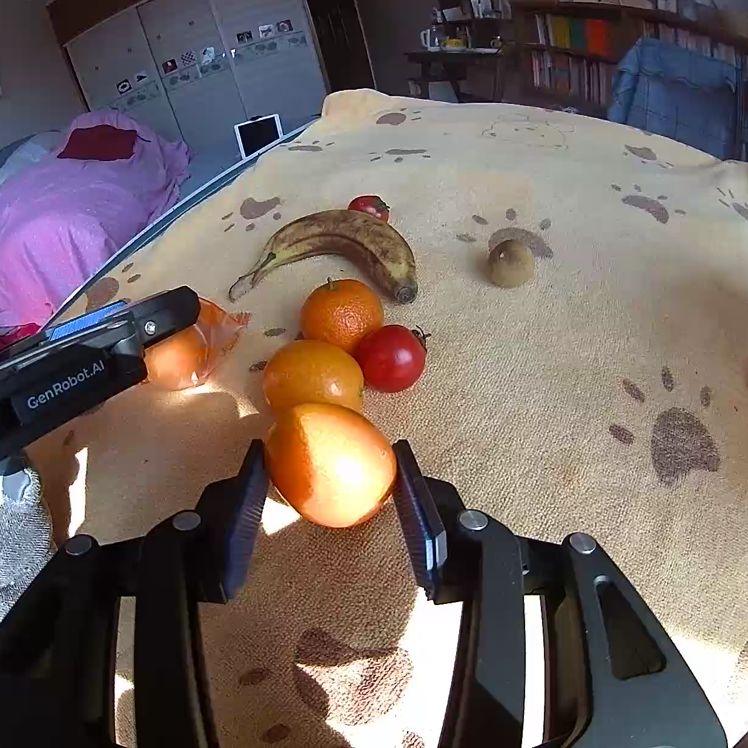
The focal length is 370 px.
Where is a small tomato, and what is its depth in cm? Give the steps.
Pixel: (369, 206)
Edges: (353, 199), (389, 211)
Span in the image = sqrt((389 - 353)^2 + (211 - 199)^2) = 38 px
True span: about 2.6 cm
Distance = focal length * true span / span in the image = 370 * 2.6 / 38 = 25.3 cm
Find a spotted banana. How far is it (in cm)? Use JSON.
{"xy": [337, 241], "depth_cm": 23.1}
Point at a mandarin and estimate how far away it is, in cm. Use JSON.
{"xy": [341, 314], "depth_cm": 16.9}
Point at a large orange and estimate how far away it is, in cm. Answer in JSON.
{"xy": [329, 464], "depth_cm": 9.9}
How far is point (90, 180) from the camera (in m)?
1.124
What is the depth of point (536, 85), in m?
1.381
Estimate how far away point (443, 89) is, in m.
2.412
